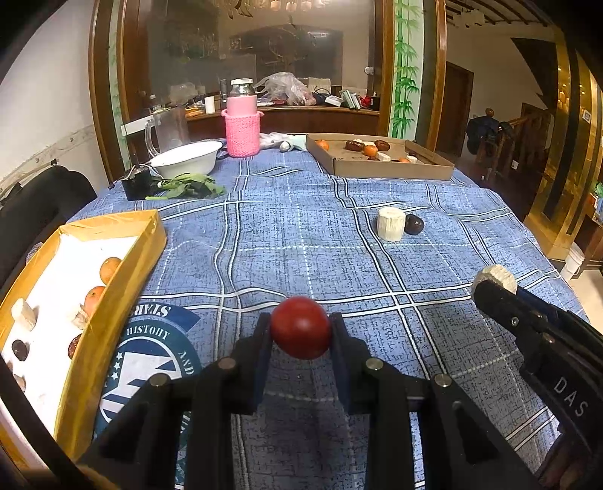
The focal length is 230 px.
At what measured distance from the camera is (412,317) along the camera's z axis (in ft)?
0.560

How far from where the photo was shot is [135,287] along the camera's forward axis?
17.4cm

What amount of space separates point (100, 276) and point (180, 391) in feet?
0.652

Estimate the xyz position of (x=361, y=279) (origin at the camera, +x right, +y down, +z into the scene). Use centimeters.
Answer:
(5.6, 1.8, 20.5)

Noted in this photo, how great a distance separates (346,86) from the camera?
920mm

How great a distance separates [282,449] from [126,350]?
0.141 metres

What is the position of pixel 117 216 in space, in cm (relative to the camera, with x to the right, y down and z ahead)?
(-23.5, -5.6, 22.7)

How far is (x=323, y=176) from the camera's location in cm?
36.5

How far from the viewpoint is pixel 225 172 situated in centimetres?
40.8

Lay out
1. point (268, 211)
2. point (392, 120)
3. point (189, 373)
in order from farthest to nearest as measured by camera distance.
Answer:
1. point (392, 120)
2. point (268, 211)
3. point (189, 373)

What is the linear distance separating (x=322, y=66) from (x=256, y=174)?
38.79 inches

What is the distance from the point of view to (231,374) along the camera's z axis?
7.2 centimetres

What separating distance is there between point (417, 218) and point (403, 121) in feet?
3.184

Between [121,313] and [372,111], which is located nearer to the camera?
[121,313]

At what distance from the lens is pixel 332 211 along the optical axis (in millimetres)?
282

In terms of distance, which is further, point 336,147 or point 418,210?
point 336,147

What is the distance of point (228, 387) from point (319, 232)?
0.206 meters

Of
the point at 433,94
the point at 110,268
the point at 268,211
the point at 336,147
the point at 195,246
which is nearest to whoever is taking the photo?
the point at 110,268

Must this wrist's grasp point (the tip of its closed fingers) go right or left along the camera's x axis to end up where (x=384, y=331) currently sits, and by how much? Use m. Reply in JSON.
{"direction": "right", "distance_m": 0.065}

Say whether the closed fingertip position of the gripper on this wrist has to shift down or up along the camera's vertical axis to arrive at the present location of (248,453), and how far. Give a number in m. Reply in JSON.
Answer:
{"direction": "down", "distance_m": 0.075}

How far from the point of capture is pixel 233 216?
0.274m

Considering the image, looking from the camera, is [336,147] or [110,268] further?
[336,147]

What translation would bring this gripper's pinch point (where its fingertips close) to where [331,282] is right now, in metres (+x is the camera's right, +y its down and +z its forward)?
(0.028, -0.015, 0.071)

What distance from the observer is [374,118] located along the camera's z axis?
0.790 metres

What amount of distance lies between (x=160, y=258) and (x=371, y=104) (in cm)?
99.1

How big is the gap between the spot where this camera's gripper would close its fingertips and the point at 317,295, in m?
0.062

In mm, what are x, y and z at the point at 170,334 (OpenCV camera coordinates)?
(-102, 59, 156)
